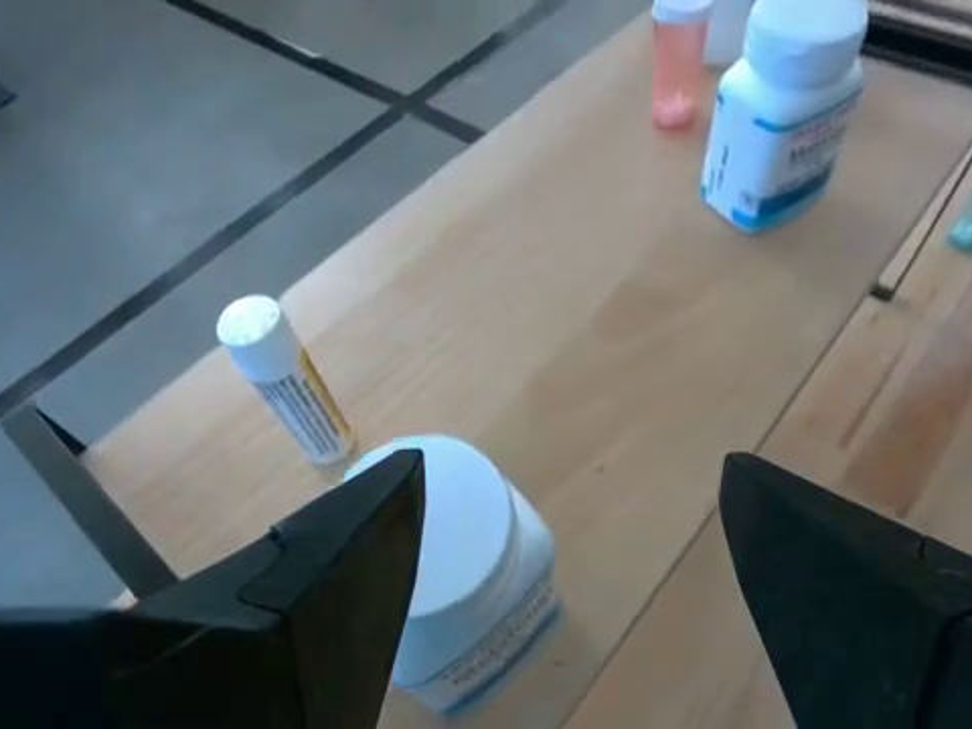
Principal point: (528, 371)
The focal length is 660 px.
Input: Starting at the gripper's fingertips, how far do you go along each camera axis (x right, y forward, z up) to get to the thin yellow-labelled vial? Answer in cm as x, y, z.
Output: (-8.5, 7.1, 3.0)
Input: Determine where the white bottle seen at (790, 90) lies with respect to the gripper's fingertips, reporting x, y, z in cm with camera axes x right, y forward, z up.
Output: (8.4, 12.4, 12.0)
